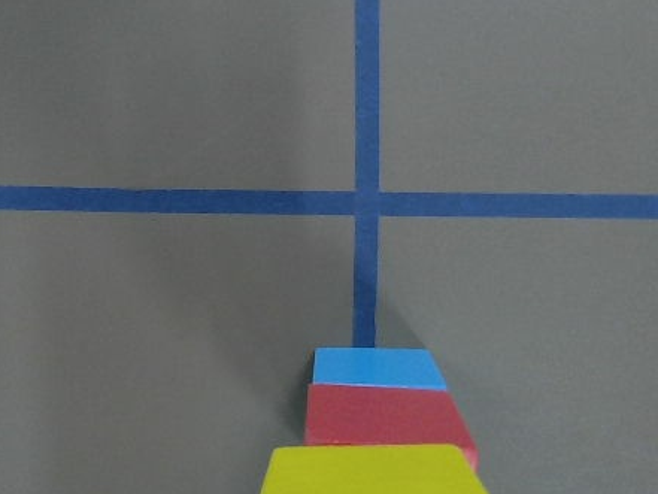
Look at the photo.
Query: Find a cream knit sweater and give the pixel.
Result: Not in the image
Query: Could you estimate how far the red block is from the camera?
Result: About 220 mm
